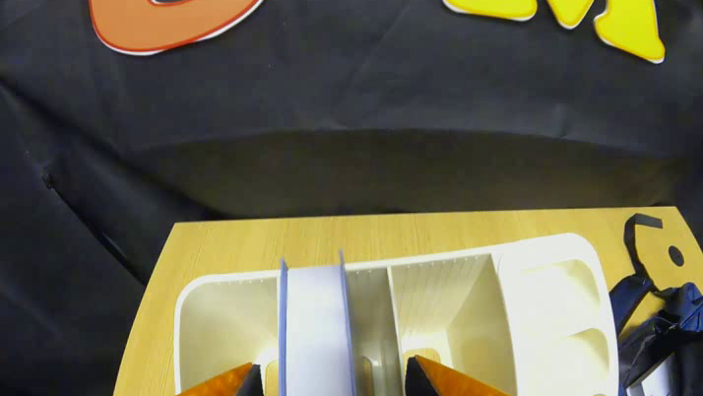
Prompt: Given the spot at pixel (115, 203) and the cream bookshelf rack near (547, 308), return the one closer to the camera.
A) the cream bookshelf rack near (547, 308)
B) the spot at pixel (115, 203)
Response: A) the cream bookshelf rack near (547, 308)

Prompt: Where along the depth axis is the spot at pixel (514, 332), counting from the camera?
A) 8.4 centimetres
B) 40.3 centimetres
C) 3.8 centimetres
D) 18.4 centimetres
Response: D) 18.4 centimetres

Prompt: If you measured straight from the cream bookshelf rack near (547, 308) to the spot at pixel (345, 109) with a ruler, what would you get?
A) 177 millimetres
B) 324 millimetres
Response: B) 324 millimetres

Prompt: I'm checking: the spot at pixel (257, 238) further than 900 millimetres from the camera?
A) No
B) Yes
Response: A) No

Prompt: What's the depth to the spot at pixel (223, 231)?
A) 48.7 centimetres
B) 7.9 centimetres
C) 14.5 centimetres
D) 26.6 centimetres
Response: A) 48.7 centimetres

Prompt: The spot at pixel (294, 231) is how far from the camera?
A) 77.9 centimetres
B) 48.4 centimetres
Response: B) 48.4 centimetres

